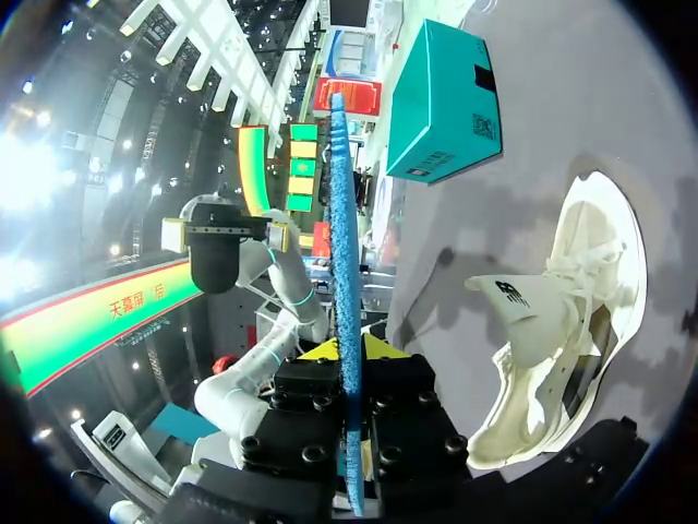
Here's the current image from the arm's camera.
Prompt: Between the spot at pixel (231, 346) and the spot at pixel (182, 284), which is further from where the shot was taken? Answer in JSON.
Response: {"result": "spot at pixel (231, 346)"}

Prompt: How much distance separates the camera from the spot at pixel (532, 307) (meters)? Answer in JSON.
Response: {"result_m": 0.10}

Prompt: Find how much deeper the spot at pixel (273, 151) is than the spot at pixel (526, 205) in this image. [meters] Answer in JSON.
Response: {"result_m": 6.94}

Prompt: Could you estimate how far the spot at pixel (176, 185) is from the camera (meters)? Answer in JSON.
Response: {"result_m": 4.50}

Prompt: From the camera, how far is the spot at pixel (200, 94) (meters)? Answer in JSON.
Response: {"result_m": 4.20}

